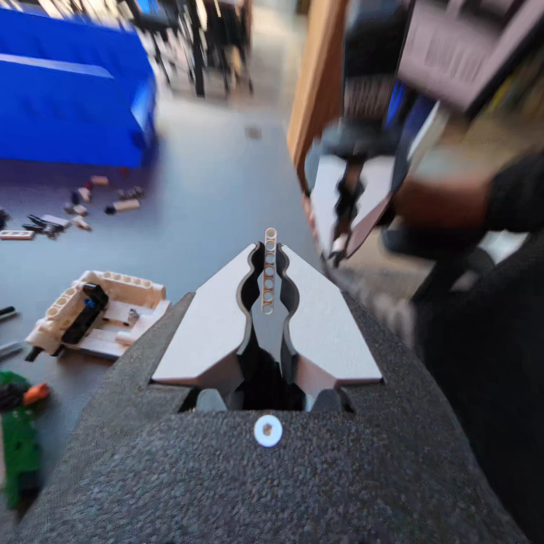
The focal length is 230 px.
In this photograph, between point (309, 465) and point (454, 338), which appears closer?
point (309, 465)

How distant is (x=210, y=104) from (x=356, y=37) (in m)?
2.688

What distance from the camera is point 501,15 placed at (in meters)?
0.314

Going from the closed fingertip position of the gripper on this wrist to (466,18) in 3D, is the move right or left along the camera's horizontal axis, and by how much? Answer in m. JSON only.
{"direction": "right", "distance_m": 0.284}

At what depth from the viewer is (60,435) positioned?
0.136 m

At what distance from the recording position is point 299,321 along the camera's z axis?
83 millimetres

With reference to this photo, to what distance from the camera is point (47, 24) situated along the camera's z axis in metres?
0.318

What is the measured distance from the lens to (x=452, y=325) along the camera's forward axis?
29.1 cm

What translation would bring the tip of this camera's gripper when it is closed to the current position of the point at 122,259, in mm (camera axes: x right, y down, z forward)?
(-144, 3, 66)

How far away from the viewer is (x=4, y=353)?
6.12 inches

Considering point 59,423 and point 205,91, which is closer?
point 59,423

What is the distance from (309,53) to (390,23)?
1.857 feet

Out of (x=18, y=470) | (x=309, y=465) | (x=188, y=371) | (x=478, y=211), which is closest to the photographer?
(x=309, y=465)

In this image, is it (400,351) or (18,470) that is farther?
(18,470)

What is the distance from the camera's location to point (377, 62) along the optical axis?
17.9cm

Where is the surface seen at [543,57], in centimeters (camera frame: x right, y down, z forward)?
(367.7, -291.3, 309.4)

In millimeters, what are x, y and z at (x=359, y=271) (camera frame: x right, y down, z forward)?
(499, -6, 1298)

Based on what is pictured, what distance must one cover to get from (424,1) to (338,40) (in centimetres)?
20.1

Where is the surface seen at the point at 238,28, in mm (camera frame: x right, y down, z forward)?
(-352, -2529, 2373)

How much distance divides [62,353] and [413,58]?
2.036 feet

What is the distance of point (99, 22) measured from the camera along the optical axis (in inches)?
12.92

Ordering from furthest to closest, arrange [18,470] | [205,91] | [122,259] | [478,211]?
[205,91]
[478,211]
[122,259]
[18,470]

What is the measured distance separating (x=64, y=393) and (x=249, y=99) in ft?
10.488

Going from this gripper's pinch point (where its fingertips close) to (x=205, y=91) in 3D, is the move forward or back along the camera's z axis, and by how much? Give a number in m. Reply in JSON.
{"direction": "forward", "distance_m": 2.341}

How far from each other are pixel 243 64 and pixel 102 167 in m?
3.678

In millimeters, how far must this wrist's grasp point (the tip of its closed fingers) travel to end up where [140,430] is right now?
116

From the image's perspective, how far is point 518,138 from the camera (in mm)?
3300
